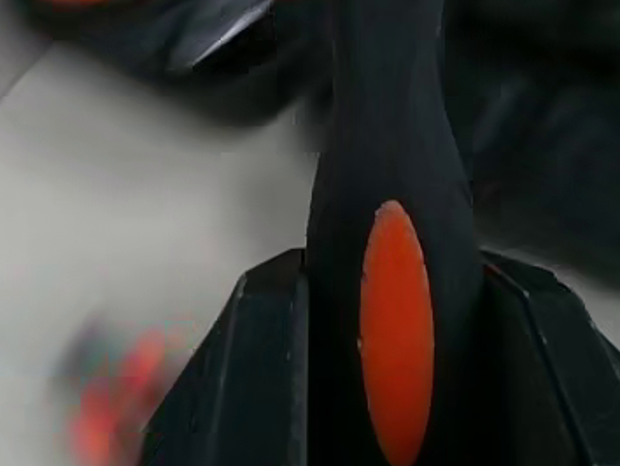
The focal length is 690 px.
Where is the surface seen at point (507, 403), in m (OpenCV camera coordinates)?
(0.021, 0.018, 0.072)

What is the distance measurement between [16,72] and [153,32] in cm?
6.7

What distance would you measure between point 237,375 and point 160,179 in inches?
6.71

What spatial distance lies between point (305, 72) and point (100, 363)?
105 millimetres

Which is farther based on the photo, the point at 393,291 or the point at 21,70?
the point at 21,70

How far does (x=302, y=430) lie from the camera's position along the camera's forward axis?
60 millimetres

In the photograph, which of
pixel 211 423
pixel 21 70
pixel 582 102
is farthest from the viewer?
pixel 21 70

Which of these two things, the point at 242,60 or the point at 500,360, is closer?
the point at 500,360

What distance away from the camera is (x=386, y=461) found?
0.075 meters

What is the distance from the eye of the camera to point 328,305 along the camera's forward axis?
0.258 ft

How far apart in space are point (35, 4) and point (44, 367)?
12.6 centimetres

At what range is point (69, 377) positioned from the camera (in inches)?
7.75

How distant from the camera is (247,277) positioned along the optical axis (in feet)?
0.272

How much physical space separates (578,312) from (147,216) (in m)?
0.170

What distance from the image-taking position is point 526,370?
6.8 cm

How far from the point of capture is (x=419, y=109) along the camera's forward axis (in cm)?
8.5

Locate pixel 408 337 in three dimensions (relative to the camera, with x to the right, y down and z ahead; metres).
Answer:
(0.011, 0.011, 0.075)

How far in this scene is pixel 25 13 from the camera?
0.242 m

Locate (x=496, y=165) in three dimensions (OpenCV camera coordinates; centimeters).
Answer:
(5.3, -1.9, 19.8)

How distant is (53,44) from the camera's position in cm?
25.9

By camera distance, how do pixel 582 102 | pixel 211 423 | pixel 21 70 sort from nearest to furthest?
pixel 211 423 < pixel 582 102 < pixel 21 70

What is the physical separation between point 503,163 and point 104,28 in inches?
5.33

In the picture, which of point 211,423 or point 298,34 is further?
point 298,34
